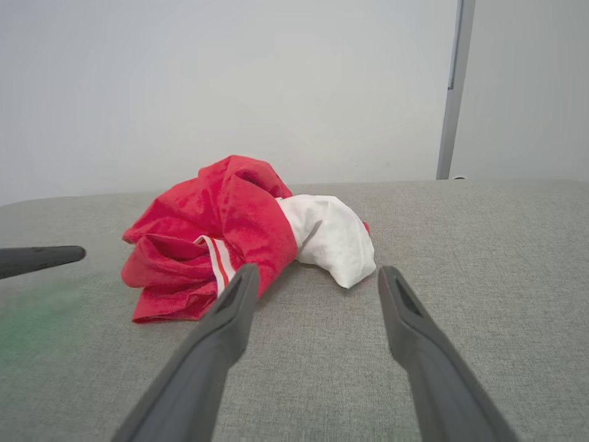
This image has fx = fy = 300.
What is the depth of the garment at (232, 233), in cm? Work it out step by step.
Real span: about 17.4 cm
Edge pixels: (131, 255), (350, 209)
Span in pixels = sqrt((350 - 131)^2 + (255 - 209)^2) = 224 px
Distance from the camera = focal length * real span / span in pixels = 300 * 17.4 / 224 = 23.3 cm
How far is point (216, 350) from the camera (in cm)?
7.7
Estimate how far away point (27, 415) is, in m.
0.187
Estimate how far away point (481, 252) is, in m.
0.279
